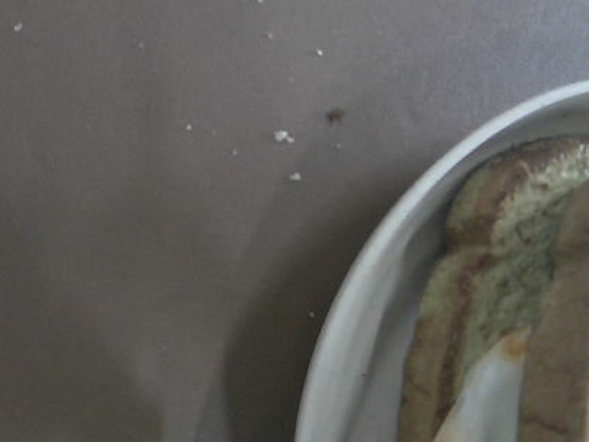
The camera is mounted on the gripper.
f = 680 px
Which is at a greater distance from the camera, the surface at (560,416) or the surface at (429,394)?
the surface at (429,394)
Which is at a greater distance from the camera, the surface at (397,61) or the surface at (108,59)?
the surface at (397,61)
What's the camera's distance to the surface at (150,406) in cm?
roughly 17.1 cm
